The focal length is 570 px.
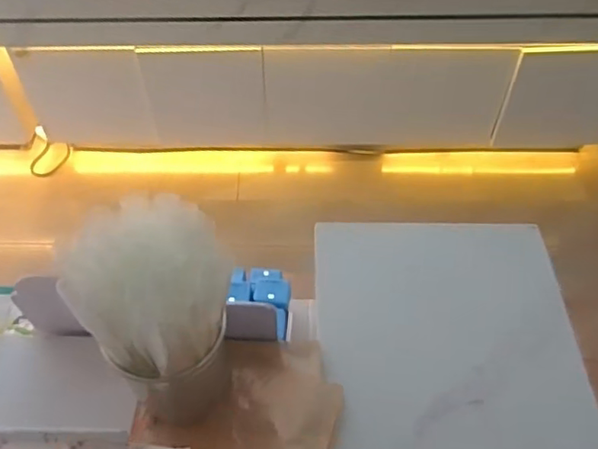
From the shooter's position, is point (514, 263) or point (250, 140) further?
point (250, 140)

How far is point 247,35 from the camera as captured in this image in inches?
68.66

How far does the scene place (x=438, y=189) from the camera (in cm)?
225.1

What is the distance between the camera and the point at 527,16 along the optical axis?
5.836ft

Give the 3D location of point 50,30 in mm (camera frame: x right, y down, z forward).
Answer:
(-765, -595, 1725)

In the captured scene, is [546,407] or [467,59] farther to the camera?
[467,59]

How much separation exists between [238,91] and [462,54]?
0.748 meters

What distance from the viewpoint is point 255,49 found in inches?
70.84

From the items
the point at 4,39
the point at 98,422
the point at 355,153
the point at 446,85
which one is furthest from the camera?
the point at 355,153

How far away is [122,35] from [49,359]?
132.1 centimetres

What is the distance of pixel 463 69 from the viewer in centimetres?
190.6

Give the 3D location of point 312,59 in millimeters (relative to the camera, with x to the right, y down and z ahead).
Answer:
(43, -528, 1834)

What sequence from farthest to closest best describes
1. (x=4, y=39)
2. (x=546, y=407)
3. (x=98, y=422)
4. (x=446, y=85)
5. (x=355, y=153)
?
(x=355, y=153) → (x=446, y=85) → (x=4, y=39) → (x=98, y=422) → (x=546, y=407)

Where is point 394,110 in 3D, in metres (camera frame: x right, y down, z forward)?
(0.336, -0.398, 2.014)

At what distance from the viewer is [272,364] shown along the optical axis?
651 millimetres

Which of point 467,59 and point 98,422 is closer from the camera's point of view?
point 98,422

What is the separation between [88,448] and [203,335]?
0.204 metres

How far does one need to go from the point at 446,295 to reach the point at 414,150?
1.516m

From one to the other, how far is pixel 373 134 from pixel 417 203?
1.155 ft

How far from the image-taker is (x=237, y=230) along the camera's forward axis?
2.061 metres

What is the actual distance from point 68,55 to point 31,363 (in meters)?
1.394

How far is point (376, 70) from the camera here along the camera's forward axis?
1916 millimetres

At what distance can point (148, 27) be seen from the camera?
67.29 inches
